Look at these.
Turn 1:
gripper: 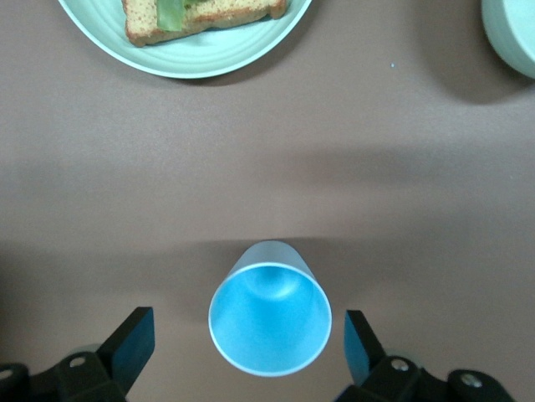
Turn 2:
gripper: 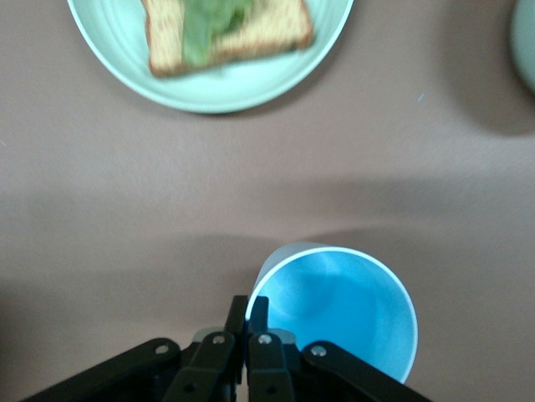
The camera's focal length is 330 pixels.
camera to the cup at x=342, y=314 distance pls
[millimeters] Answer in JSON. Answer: {"estimate_mm": 194}
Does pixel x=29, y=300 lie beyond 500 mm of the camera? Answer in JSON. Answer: {"estimate": false}
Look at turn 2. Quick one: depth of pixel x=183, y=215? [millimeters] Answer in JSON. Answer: {"estimate_mm": 255}
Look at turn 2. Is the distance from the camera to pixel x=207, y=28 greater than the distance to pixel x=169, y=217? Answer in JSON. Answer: {"estimate": false}
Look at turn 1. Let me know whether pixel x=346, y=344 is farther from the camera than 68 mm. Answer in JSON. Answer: {"estimate": true}
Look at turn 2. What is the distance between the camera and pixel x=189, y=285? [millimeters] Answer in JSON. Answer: {"estimate_mm": 260}
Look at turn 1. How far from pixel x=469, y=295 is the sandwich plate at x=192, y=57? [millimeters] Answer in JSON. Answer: {"estimate_mm": 308}
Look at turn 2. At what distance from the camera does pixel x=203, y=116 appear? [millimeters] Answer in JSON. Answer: {"estimate_mm": 249}
